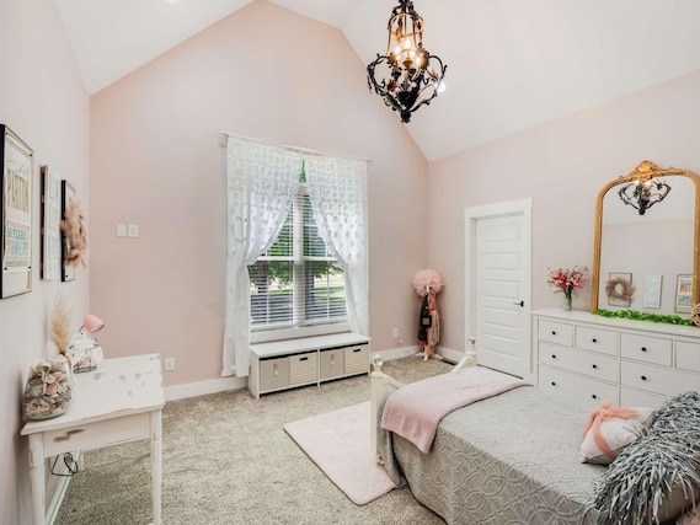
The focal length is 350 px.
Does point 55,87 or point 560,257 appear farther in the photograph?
point 560,257

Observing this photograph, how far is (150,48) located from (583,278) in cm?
450

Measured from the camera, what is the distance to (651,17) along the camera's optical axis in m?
2.54

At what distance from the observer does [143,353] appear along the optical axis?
11.1ft

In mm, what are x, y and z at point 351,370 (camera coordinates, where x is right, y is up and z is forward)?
(23, -1248, 4098)

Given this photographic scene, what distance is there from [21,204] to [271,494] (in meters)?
1.92

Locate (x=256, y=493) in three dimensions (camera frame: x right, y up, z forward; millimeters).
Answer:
(-548, -1369, 2130)

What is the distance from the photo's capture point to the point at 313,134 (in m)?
4.21

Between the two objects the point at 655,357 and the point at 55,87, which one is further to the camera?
the point at 655,357

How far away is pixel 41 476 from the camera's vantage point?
1.46 metres

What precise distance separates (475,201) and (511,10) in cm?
202

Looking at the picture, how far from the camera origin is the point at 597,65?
119 inches

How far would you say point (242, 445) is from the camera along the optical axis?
2.68m

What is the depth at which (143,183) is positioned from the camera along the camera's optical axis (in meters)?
3.40

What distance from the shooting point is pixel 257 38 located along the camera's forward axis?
3890 mm

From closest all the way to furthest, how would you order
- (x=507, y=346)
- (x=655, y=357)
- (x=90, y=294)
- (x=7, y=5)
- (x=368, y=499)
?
(x=7, y=5) < (x=368, y=499) < (x=655, y=357) < (x=90, y=294) < (x=507, y=346)

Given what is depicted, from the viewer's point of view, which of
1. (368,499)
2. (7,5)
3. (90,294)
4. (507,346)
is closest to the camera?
(7,5)

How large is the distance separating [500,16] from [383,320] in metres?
3.55

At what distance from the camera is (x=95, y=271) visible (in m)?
3.23

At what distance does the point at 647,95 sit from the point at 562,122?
721mm

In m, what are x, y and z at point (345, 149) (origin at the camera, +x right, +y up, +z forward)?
(-0.05, 1.41, 4.43)

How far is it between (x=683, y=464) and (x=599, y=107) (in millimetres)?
3385

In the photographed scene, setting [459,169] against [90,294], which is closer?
[90,294]
